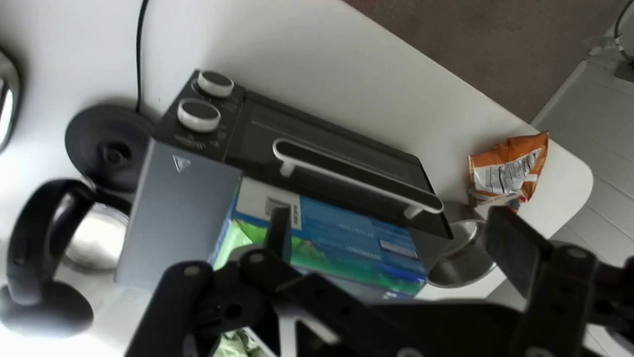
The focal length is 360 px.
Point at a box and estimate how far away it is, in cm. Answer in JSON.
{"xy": [350, 247], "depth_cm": 33.3}
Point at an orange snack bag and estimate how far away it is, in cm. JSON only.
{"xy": [505, 169], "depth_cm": 57.6}
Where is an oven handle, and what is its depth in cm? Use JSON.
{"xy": [295, 155], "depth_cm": 35.6}
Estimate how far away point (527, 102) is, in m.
1.391
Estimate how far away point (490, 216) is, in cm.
15.7
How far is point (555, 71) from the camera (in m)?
1.332
